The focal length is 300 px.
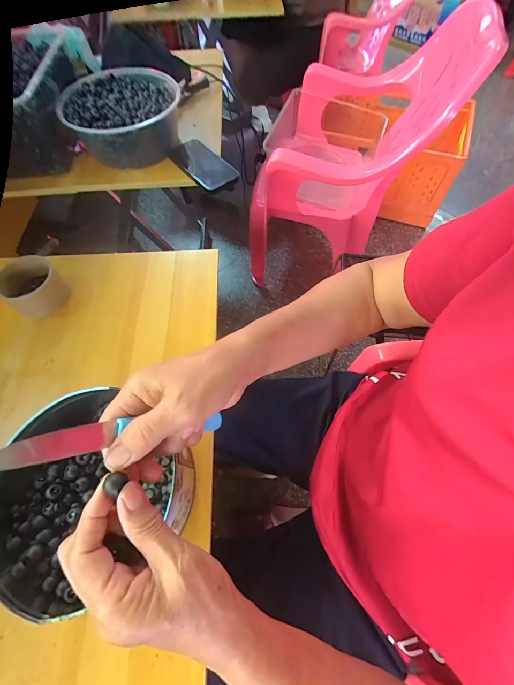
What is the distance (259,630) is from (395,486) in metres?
0.145

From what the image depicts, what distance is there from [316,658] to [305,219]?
909mm

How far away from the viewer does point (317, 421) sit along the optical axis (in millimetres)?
490

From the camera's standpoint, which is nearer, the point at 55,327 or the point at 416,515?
the point at 416,515

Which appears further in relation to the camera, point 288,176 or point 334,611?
point 288,176

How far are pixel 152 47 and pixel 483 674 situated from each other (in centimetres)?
106.3

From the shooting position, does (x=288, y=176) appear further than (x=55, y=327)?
Yes

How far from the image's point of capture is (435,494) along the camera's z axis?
0.210 metres

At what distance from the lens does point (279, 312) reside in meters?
0.282

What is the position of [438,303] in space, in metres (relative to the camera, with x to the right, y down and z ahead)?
(0.155, -0.034, 0.258)

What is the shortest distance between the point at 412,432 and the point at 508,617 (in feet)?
0.356

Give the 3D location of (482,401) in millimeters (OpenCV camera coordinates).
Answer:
(139, 36, 186)

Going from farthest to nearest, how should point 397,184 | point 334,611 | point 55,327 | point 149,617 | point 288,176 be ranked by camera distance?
point 397,184, point 288,176, point 55,327, point 334,611, point 149,617

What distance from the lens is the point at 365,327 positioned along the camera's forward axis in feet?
1.158

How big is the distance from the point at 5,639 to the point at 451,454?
0.440 metres

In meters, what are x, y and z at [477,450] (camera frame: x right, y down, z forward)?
(0.136, 0.067, 0.187)

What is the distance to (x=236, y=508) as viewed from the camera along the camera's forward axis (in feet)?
2.694

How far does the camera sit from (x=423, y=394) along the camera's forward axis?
0.223 metres

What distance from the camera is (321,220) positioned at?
89.5cm

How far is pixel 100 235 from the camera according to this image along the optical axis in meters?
1.255

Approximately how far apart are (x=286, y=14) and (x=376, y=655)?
1.813m

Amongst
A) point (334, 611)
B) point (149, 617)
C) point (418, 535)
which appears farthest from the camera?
point (334, 611)

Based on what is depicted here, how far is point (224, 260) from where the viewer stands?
1211 mm
